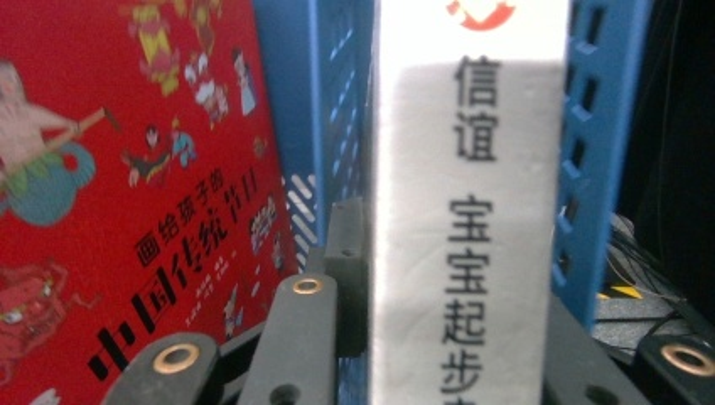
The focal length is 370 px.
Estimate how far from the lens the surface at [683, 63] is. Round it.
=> 88 cm
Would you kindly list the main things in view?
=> Two books, a blue plastic basket, black gripper parts and some cables.
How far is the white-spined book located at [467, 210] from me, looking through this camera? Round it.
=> 4 cm
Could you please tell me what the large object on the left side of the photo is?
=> It is a red book with Chinese writing and colourful illustrations on its cover.
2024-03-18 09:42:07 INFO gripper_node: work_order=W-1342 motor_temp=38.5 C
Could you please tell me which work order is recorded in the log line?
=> The work order recorded in the log line is W-1342.
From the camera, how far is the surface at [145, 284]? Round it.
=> 12 cm
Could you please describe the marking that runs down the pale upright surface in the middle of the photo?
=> It has dark Chinese characters printed vertically, below part of a red-orange logo.
